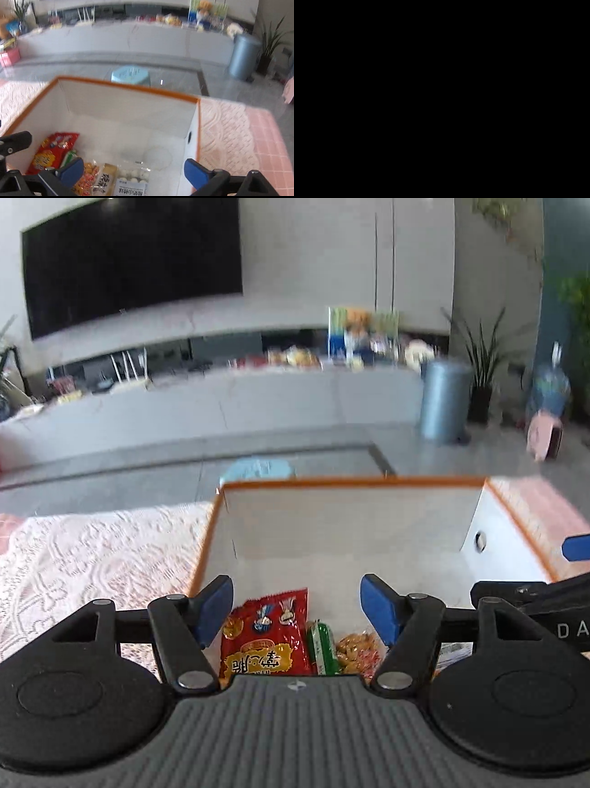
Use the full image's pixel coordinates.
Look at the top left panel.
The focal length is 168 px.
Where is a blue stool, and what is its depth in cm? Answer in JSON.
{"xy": [130, 75], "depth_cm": 99.8}
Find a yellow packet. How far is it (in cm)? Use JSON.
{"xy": [102, 183], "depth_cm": 26.8}
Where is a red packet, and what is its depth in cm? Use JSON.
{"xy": [54, 151], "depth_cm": 28.9}
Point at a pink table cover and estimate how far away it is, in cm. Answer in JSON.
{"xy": [268, 139], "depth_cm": 33.3}
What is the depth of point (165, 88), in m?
1.165
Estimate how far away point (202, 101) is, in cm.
42.5
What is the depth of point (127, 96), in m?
0.300
